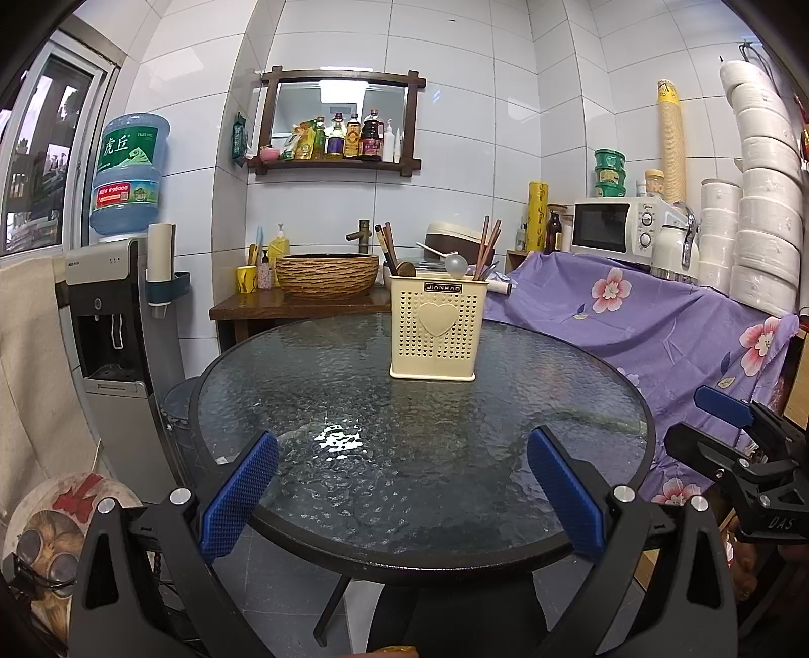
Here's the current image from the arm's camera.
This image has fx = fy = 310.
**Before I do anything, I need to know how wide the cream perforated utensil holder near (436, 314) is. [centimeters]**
13.1cm.

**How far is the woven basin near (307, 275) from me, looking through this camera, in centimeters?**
95.5cm.

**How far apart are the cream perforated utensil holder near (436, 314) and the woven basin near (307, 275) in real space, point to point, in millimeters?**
647mm.

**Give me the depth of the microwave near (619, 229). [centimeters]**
88.7cm.

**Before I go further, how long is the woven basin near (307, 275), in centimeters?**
34.9cm.

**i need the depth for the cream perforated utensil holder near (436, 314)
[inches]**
17.6in.

